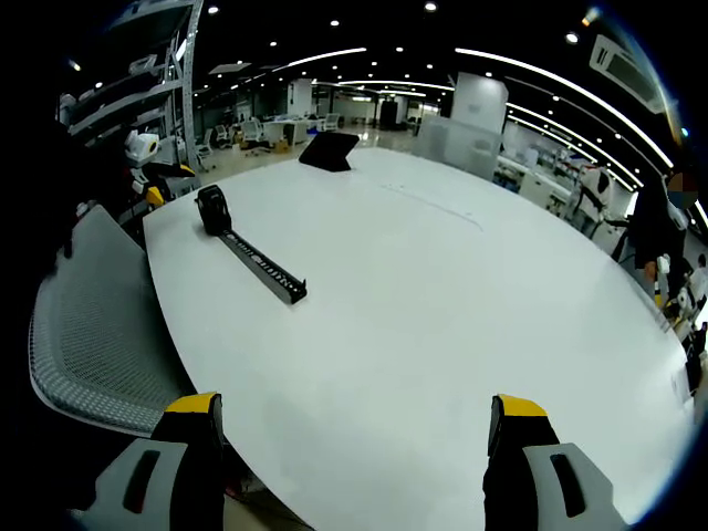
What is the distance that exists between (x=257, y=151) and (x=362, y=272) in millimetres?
4497

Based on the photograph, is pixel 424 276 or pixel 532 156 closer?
pixel 424 276

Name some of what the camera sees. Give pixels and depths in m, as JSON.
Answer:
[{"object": "tape measure", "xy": [212, 209], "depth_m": 0.350}]

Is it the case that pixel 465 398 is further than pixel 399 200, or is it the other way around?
pixel 399 200

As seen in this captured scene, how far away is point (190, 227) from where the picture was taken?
1.277 ft

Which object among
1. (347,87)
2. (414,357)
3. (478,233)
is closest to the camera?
(414,357)

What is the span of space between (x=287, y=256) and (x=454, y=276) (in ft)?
0.824

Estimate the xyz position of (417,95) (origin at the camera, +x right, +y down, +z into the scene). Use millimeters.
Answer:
(1540, -4708, 4415)

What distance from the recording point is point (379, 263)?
33.7 centimetres

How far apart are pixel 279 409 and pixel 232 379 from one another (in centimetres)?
5.6

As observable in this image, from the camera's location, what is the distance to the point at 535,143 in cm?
307.6

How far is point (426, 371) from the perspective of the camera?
21.9 centimetres

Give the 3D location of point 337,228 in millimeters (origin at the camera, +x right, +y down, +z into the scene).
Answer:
(-33, -92, 402)

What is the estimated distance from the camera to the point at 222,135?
357.7 cm

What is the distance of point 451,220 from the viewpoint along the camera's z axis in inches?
18.63

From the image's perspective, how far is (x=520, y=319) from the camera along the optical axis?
0.907 feet

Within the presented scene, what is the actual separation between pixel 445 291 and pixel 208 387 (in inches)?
12.11

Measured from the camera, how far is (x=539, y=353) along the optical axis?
0.233 metres
